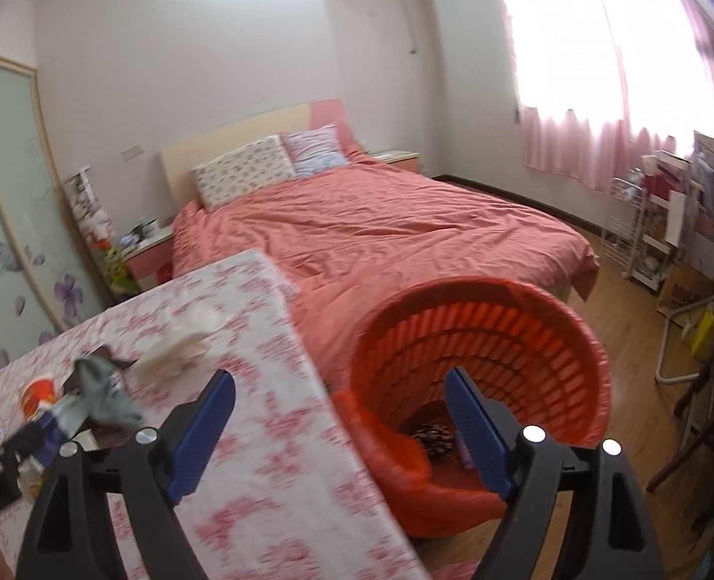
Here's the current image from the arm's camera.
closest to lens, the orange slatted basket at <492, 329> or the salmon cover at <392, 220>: The orange slatted basket
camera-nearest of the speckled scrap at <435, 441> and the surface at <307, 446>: The surface at <307, 446>
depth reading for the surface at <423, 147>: 2.822 meters
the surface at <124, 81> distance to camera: 1.335 meters
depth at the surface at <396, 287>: 0.784 meters
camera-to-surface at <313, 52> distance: 1.929 meters
